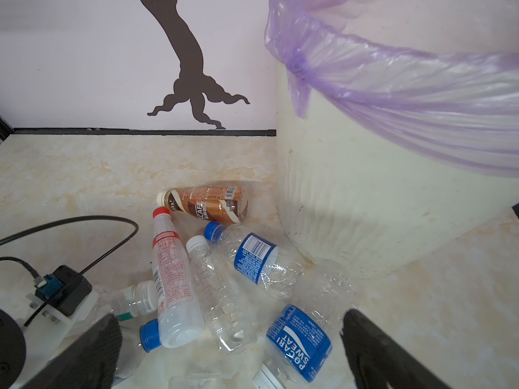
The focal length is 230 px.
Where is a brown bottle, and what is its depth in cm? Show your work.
Pixel: (216, 203)
Endpoints: (202, 186), (202, 219)
Apparent size = 219 − 186 = 33 px
Real size ≈ 5.1 cm
Depth = focal length × real size / apparent size = 230 × 5.1 / 33 = 35.5 cm
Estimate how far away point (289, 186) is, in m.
0.27
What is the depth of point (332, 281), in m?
0.28
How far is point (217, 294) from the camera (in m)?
0.34
